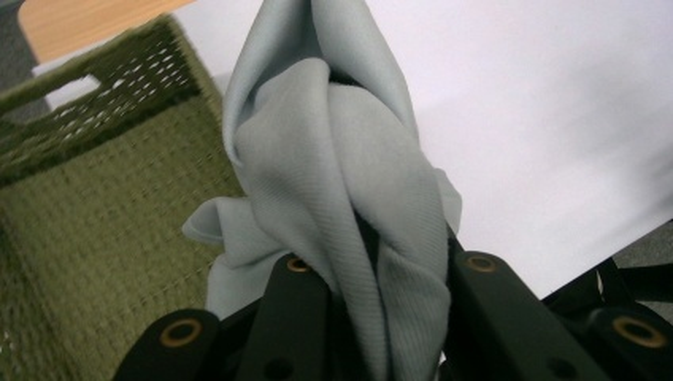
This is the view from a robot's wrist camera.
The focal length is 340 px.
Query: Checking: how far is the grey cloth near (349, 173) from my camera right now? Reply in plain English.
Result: The grey cloth near (349, 173) sits 7 cm from the camera.
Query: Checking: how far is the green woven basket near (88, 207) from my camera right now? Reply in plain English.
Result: The green woven basket near (88, 207) sits 36 cm from the camera.
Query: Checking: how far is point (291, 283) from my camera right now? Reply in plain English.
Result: Point (291, 283) sits 7 cm from the camera.
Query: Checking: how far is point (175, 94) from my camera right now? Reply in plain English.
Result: Point (175, 94) sits 37 cm from the camera.
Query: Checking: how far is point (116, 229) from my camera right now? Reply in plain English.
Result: Point (116, 229) sits 35 cm from the camera.
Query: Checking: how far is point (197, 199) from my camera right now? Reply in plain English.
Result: Point (197, 199) sits 36 cm from the camera.
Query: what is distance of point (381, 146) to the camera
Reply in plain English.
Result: The photo places point (381, 146) at a depth of 8 cm.
